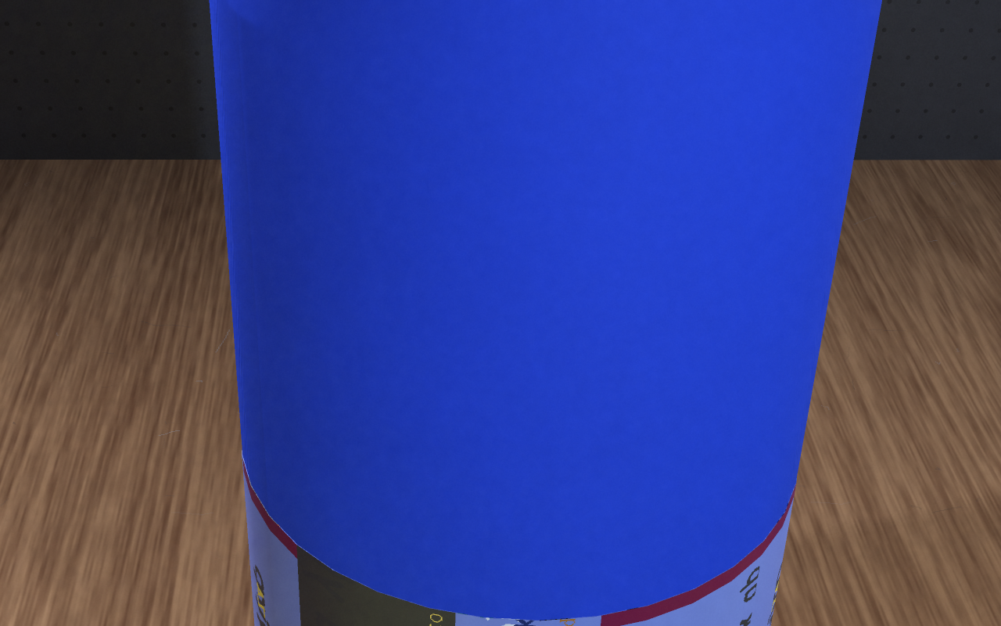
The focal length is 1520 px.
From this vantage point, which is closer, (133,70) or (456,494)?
(456,494)

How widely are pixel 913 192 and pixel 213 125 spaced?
0.978ft

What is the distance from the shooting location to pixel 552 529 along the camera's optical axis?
0.197 m

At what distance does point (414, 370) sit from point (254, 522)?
0.187 feet

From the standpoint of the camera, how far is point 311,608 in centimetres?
22.1

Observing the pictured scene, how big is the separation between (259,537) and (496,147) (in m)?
0.089

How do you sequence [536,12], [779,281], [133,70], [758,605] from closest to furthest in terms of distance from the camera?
[536,12], [779,281], [758,605], [133,70]

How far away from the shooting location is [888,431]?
503 millimetres

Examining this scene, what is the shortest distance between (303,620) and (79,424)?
0.288 m

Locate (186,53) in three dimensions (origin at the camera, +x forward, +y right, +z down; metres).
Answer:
(0.623, -0.129, -0.106)

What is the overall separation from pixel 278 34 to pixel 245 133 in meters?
0.018

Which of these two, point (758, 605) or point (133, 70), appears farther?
point (133, 70)

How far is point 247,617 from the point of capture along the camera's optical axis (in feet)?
1.380

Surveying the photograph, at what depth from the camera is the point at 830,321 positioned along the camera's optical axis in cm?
55.9

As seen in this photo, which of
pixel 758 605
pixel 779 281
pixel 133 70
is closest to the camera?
pixel 779 281

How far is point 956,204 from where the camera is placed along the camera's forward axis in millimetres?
638

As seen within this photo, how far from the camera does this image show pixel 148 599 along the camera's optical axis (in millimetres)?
426

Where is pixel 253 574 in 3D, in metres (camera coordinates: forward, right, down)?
(0.242, -0.039, 0.042)

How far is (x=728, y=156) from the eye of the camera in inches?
6.83

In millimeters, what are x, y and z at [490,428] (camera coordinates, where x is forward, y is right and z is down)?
(188, -1, 14)

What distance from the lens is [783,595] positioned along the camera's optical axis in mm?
435
